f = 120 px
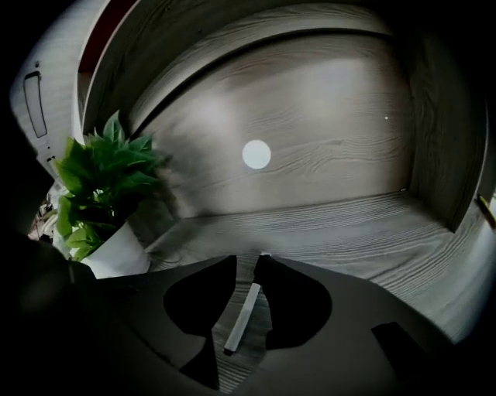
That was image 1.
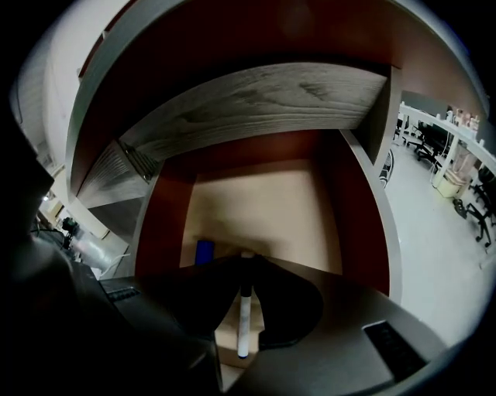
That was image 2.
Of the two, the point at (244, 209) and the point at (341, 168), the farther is the point at (244, 209).
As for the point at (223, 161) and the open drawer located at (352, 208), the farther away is the point at (223, 161).
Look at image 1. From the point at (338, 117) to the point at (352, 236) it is 16.3 centimeters.
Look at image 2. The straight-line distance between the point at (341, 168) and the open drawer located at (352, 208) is 3.5 centimeters.
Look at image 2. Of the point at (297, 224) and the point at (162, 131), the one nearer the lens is the point at (162, 131).
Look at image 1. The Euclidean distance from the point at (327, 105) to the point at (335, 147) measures 6.2 centimeters.
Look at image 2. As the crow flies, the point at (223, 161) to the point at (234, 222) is 7.7 centimeters.
